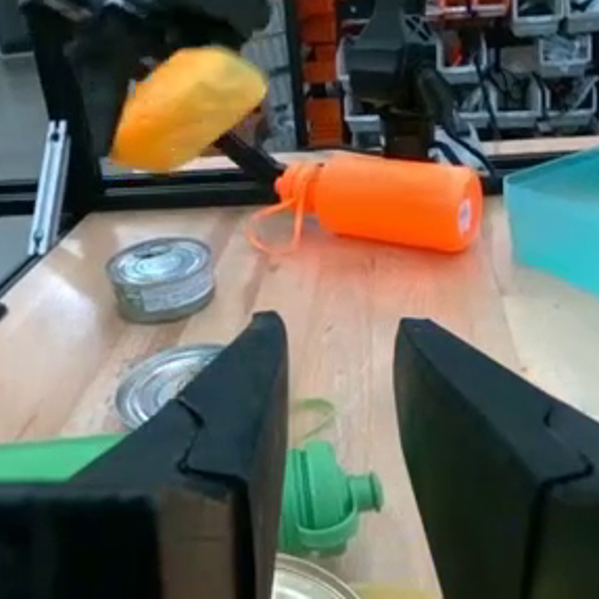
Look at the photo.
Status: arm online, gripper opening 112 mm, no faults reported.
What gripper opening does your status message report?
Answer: 112 mm
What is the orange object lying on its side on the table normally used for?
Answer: Holding drinks
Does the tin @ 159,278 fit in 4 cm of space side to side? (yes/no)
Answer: No.
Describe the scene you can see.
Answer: Two dark gripper fingers reach over a light wooden table holding round metal cans, a green bottle, an orange bottle and a teal container. Another robotic arm at the upper left seems to be holding a yellow-orange object. Shelves of storage bins fill the background.
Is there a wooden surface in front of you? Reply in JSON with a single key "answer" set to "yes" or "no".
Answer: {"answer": "yes"}
